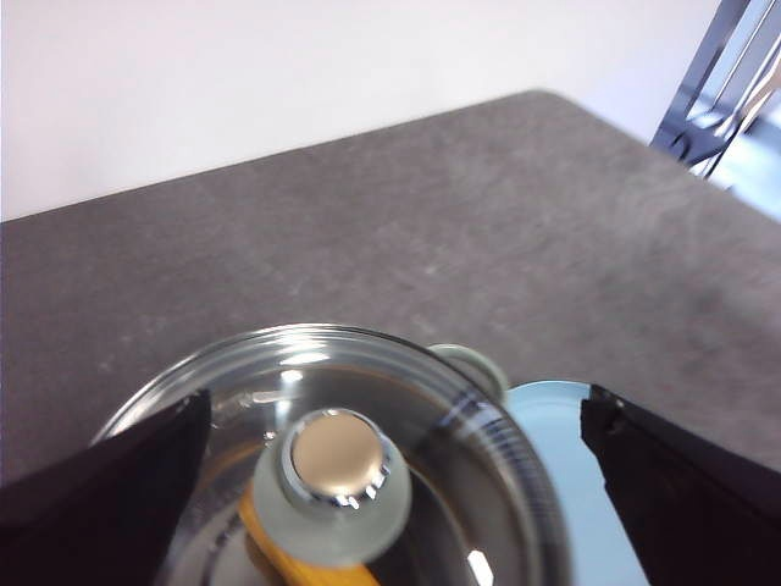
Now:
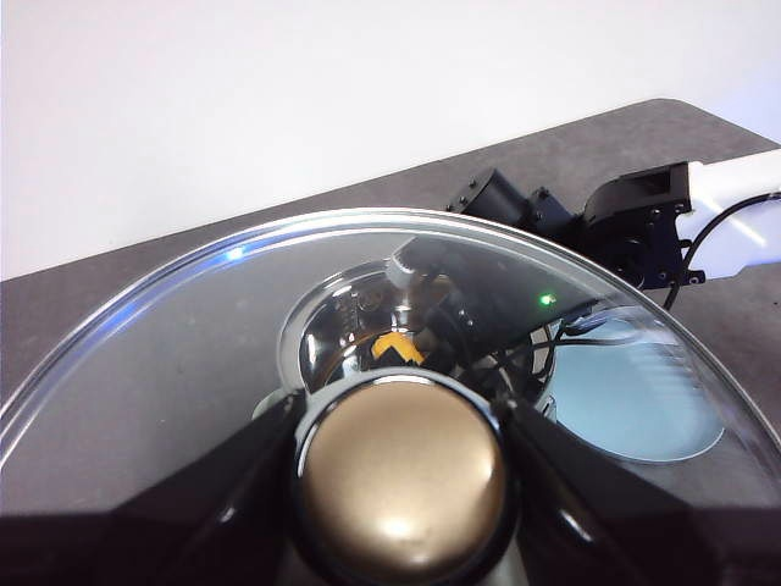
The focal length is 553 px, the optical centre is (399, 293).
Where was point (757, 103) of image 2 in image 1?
[619, 100]
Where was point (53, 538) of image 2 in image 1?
on the gripper
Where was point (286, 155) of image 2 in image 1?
[75, 134]
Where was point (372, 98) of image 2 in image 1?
[211, 59]
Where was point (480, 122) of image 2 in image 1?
[353, 103]
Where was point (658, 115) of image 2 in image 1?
[542, 110]
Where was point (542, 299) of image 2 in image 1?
out of view
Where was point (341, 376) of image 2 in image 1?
out of view
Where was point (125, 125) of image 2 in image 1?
out of view
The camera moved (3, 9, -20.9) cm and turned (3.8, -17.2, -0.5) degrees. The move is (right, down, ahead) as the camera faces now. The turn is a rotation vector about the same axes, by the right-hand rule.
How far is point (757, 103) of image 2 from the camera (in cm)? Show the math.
In image 1: (619, 100)
Lens distortion: small
Corrected for the turn = (619, 100) rotated by (-3.8, 17.2, 0.5) degrees = (838, 111)
Shift in x = 838 - 757 = 81 px
Pixels from centre = 838 - 399 = 439 px
Depth = (focal length · move right - pixels from centre · move ahead) / shift = (553 · 3 - 439 · (-20.9)) / 81 = (1659 - (-9175.1)) / 81 = 10834.1 / 81 = 133.8 cm
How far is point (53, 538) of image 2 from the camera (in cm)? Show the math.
In image 1: it moves with the camera, so can't triangulate
Depth ≈ 5.4 cm
